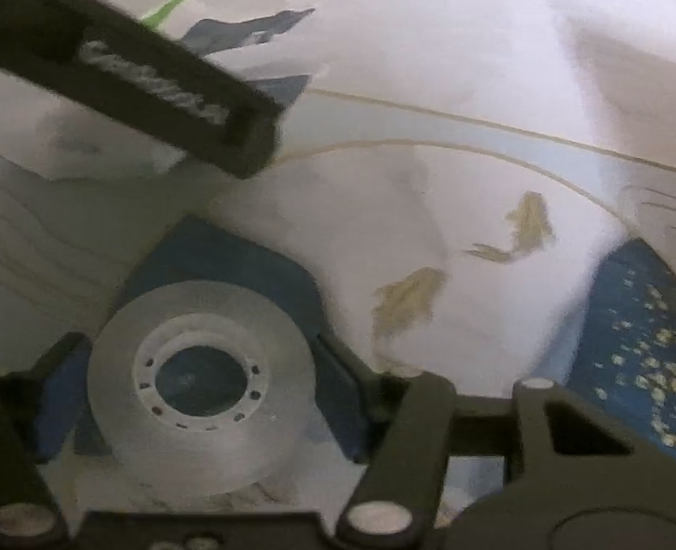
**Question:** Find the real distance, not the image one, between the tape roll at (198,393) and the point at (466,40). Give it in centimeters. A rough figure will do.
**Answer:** 25 cm

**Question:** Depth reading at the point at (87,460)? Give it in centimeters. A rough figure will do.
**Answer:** 14 cm

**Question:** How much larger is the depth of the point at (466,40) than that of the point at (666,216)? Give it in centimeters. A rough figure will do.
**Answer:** 5 cm

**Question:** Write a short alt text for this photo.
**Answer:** Gripper jaws around a tape roll on a patterned surface

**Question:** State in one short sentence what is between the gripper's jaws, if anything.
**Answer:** A roll of clear tape is between the gripper's jaws.

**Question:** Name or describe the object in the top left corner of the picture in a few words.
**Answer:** a long black object with pale lettering

